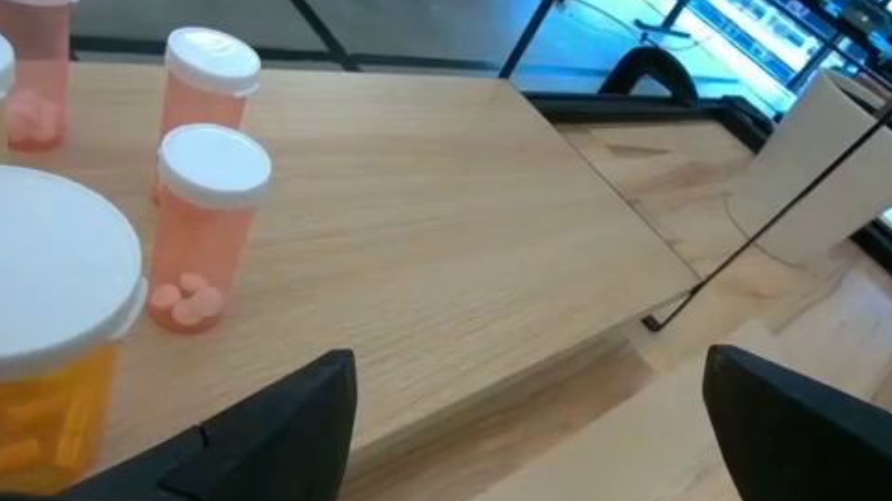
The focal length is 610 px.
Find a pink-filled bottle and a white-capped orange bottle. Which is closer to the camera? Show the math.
Pink-filled bottle: at (215, 162), depth ≈ 14.9 cm
White-capped orange bottle: at (8, 263), depth ≈ 9.6 cm
Compare the depths: 9.6 < 14.9
Closer to the camera: white-capped orange bottle
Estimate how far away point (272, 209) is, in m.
0.239
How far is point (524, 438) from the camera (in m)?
0.278
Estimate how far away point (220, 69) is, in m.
0.175
